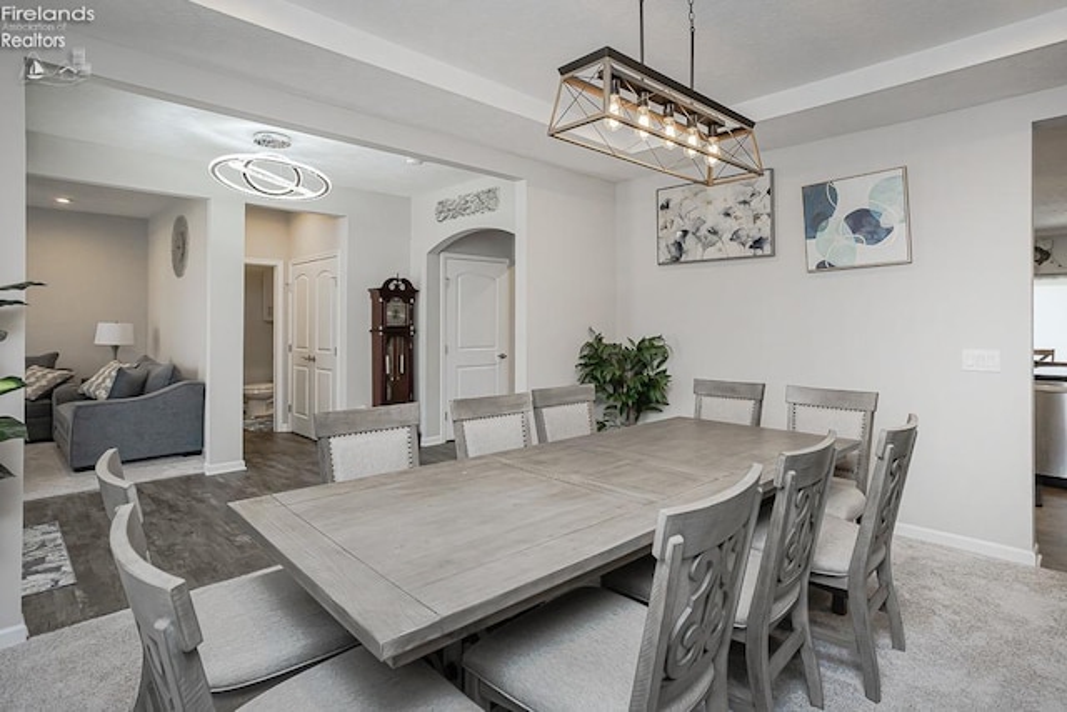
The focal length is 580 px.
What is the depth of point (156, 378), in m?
5.596
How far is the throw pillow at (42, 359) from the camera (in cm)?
677.7
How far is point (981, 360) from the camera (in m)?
3.273
